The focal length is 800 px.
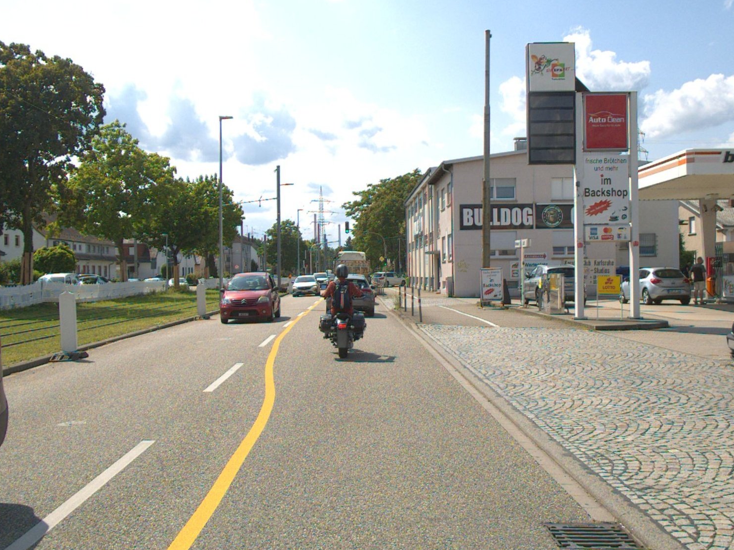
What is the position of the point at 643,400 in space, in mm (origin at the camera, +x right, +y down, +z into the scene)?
(3186, 1374, 9157)

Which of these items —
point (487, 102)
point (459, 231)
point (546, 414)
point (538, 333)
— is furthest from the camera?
point (459, 231)

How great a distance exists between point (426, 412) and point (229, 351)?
7.37 metres

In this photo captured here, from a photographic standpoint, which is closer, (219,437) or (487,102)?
(219,437)

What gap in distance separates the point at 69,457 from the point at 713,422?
591cm

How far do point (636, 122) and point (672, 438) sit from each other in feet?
54.1

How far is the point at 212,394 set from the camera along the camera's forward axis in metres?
10.0

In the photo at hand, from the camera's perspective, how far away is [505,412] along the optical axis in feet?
30.0

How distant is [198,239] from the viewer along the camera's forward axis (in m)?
71.4

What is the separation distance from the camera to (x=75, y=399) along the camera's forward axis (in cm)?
1006

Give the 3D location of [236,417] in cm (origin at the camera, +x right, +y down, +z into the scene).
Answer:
(-140, 146, 858)

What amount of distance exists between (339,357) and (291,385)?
11.8ft

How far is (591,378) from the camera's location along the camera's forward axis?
11113mm

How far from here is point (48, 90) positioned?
3576 cm

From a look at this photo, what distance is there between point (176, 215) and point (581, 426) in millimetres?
63418

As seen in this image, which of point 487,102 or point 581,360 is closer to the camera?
point 581,360

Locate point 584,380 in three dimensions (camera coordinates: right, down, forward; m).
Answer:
(2.96, 1.37, 10.82)

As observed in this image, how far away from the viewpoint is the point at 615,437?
725 centimetres

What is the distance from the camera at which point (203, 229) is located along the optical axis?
7075cm

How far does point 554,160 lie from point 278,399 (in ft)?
47.4

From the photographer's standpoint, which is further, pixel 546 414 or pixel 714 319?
pixel 714 319

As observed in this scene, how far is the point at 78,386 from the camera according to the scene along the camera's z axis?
11.3 m

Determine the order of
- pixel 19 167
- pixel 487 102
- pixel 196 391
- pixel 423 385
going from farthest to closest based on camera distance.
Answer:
pixel 19 167 > pixel 487 102 > pixel 423 385 > pixel 196 391
